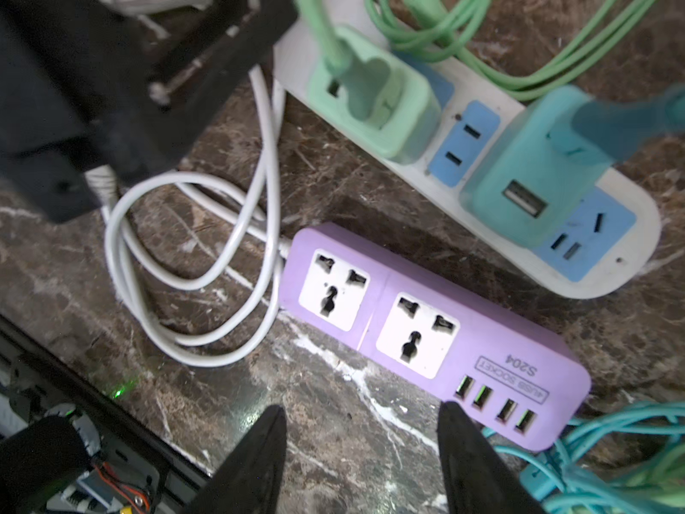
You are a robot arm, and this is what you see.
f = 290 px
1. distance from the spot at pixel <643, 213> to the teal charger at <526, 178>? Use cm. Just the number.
7.3
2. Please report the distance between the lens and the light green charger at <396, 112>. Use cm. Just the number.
8.9
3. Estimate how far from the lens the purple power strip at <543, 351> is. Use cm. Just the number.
12.6
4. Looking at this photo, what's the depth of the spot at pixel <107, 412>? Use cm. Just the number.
29.7
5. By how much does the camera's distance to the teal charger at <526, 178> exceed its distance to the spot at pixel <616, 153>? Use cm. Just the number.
2.4
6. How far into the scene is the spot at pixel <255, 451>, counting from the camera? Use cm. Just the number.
7.3
